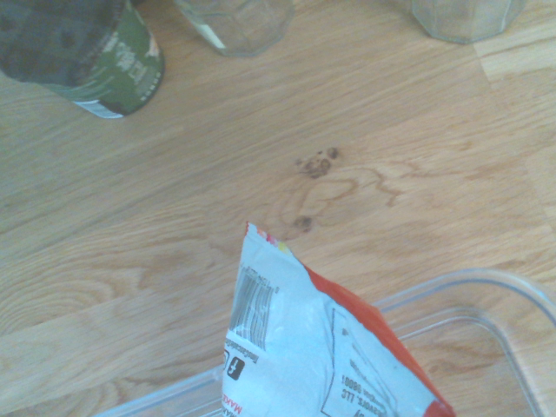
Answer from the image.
Can you tell me whether the surface at (43,135) or the surface at (366,141) is closer to the camera? Reply in plain English. Answer: The surface at (366,141) is nearer the lens.
The surface at (43,135) and the surface at (248,163): distance? Answer in centimeters. Roughly is fine. Reply in plain English. Answer: Somewhere around 17 cm.
What distance is the surface at (56,199) from the camera at? Answer in centimeters. Roughly is fine. Reply in plain English. Answer: It's 39 cm away.
The surface at (248,163): less than 20 cm from camera? Yes or no? Answer: No
So how far away from us is the surface at (284,93) in this picture? Answer in centimeters. Roughly is fine. Reply in plain English. Answer: 37 cm.
